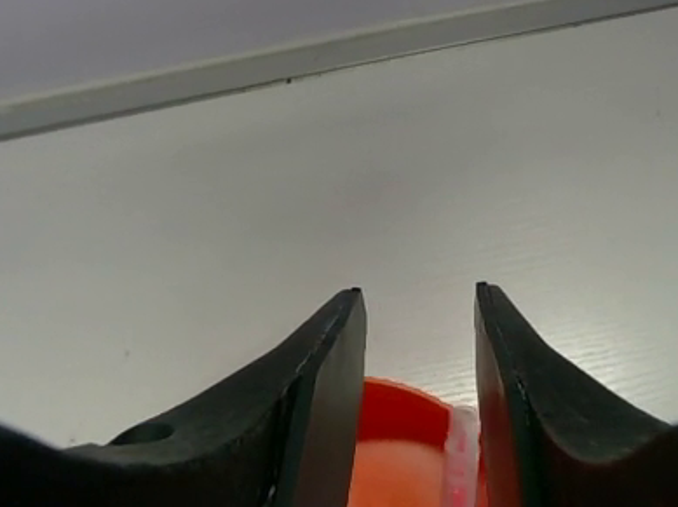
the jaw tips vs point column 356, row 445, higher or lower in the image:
higher
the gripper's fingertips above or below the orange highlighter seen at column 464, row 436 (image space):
above
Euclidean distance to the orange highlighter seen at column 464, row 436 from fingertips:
10.0cm
